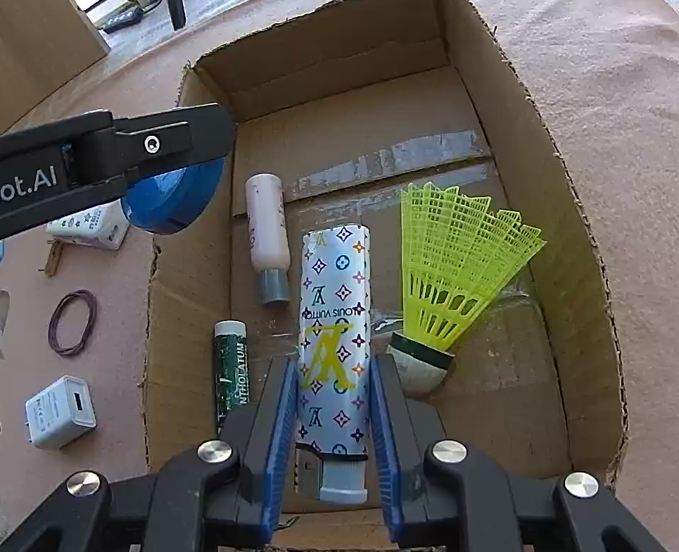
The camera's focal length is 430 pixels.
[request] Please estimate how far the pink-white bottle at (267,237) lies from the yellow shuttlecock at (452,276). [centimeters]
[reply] 9.5cm
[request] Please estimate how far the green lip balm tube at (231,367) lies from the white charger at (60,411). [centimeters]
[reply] 12.6cm
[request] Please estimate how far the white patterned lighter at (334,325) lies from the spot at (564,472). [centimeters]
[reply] 12.2cm
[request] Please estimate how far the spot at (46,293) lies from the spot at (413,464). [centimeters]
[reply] 32.4cm
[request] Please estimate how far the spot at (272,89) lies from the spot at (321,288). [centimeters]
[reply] 18.6cm
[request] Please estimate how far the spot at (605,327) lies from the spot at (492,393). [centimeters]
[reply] 6.5cm
